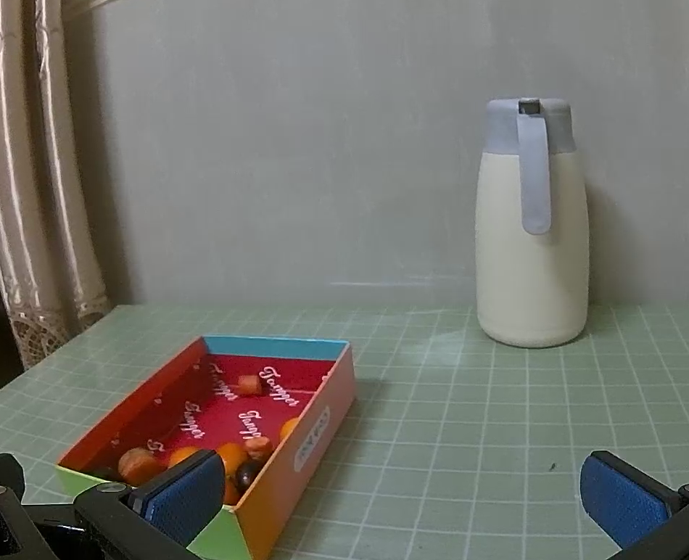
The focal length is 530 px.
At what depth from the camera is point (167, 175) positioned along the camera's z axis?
2.720 ft

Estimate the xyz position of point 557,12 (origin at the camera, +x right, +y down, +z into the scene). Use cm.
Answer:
(25.4, -33.9, 58.3)

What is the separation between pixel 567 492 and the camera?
344mm

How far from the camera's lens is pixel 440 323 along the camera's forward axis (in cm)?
66.2

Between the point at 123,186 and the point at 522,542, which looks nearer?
the point at 522,542

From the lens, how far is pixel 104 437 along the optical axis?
1.324 ft

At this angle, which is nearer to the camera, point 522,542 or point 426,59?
point 522,542

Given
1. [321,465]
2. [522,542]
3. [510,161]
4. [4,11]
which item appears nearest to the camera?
[522,542]

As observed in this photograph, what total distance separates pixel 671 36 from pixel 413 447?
0.576 meters

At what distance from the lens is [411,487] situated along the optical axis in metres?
0.380

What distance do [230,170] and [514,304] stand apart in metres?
0.461

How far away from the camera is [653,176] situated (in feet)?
1.970

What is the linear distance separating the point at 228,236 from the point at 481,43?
46.2 centimetres

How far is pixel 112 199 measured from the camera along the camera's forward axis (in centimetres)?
87.9

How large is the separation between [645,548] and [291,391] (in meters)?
0.487

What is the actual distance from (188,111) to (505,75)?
464mm

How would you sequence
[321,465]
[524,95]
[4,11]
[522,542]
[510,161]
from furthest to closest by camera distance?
[4,11] → [524,95] → [510,161] → [321,465] → [522,542]

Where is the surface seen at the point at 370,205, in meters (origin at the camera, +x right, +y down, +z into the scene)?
(0.034, -0.101, 0.737)

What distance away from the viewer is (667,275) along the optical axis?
2.058 feet

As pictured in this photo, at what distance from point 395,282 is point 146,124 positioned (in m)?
0.474

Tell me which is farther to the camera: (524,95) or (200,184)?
(200,184)

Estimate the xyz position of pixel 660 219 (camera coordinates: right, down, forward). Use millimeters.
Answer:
(402, -85, 612)

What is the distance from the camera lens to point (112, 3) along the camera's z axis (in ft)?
2.541
